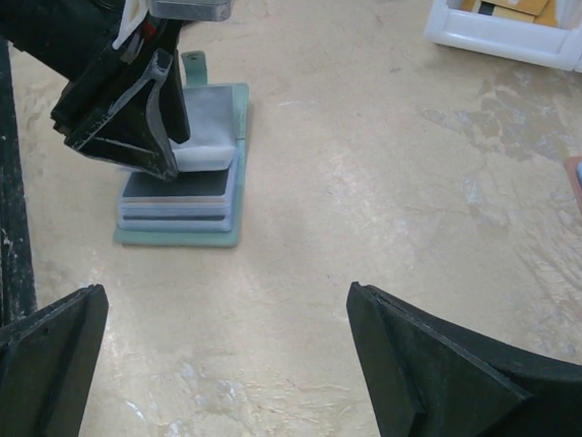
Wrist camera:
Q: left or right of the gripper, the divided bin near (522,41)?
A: Right
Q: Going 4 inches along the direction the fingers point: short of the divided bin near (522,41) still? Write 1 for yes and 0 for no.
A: 1
